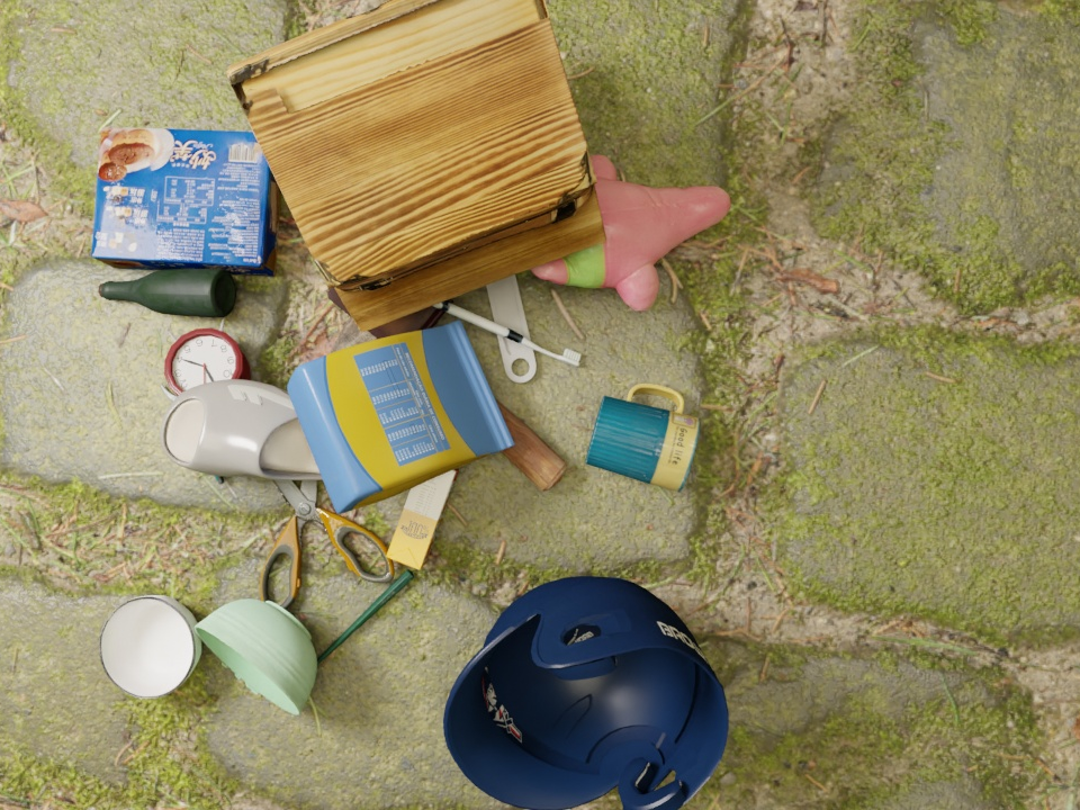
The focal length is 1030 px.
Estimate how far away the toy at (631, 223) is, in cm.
112.3
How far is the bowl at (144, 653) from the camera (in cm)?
119.4
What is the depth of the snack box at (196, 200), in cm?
120.0
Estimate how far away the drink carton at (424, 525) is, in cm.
115.8
